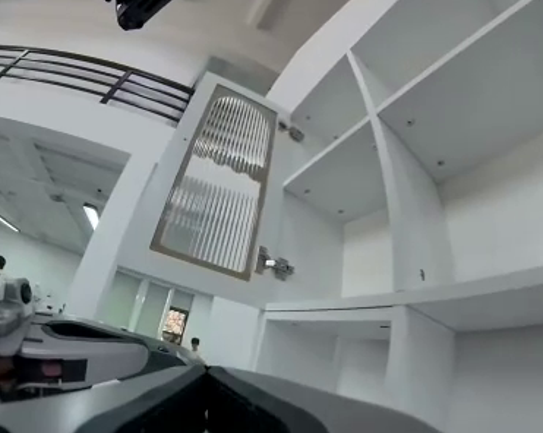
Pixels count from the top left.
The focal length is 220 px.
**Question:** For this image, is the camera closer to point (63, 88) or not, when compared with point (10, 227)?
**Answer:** Yep.

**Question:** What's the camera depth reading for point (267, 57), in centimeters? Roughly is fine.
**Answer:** From the viewpoint of this photo, point (267, 57) is 313 centimetres away.

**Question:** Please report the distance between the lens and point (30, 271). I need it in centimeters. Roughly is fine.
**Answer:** From where the picture was taken, point (30, 271) is about 327 centimetres away.

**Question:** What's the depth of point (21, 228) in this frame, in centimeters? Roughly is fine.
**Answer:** The camera is separated from point (21, 228) by 338 centimetres.

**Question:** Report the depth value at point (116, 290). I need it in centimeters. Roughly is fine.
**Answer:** Relative to the camera, point (116, 290) sits at a depth of 447 centimetres.

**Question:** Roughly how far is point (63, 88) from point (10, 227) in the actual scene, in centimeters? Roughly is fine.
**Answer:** Taking depth into account, point (63, 88) and point (10, 227) are 473 centimetres apart.

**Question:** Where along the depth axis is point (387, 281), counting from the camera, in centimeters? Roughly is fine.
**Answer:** Looking through the camera, point (387, 281) is about 50 centimetres away.

